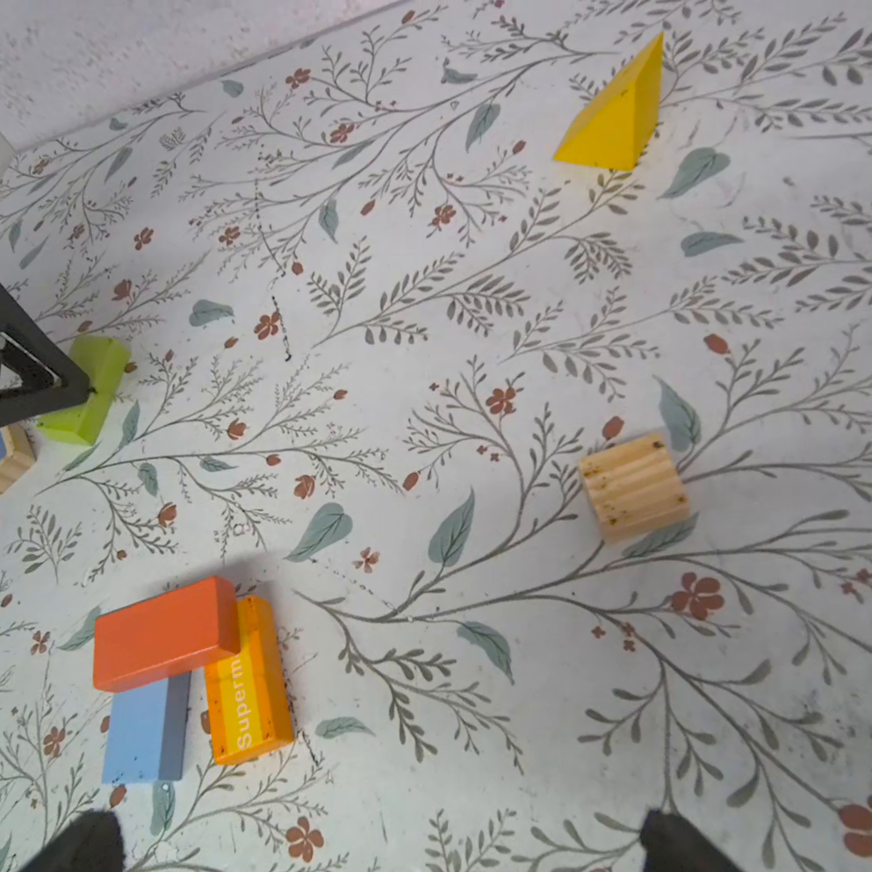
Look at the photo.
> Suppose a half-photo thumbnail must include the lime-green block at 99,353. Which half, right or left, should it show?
left
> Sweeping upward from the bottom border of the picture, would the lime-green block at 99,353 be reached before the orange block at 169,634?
no
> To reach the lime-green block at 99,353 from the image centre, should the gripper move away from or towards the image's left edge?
towards
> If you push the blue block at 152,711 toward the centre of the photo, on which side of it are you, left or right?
left
